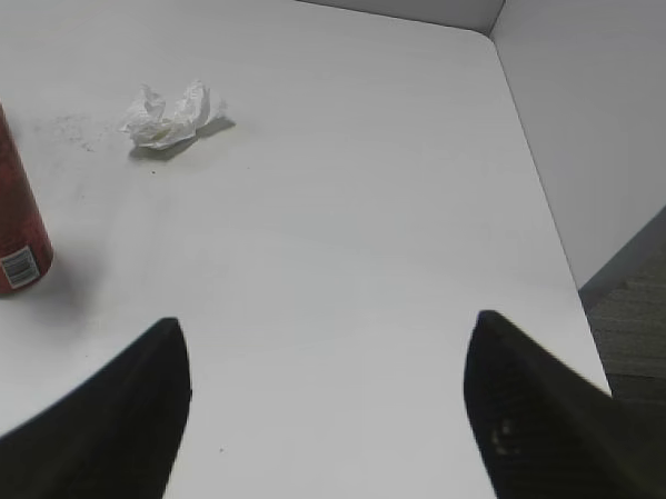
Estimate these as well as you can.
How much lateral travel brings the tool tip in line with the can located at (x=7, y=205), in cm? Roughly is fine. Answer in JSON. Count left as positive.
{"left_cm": 18}

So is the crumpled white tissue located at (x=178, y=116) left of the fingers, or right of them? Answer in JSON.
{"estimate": "left"}

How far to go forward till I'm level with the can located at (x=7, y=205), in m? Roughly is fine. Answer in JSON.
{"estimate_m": 0.20}

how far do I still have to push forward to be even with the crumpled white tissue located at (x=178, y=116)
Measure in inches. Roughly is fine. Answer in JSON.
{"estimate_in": 14}

